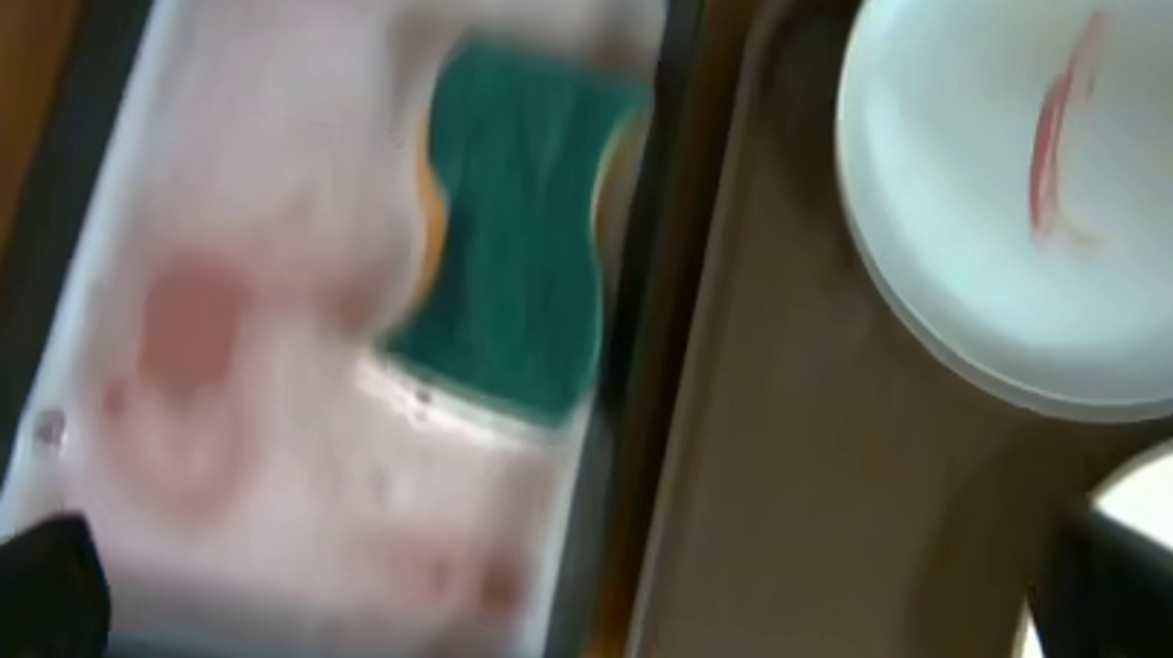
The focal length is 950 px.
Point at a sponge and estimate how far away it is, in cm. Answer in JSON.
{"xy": [499, 339], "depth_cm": 28.6}
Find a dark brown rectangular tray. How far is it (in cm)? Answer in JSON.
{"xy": [868, 490], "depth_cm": 31.9}
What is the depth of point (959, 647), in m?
0.312
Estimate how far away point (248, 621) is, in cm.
28.8
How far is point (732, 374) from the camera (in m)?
0.322
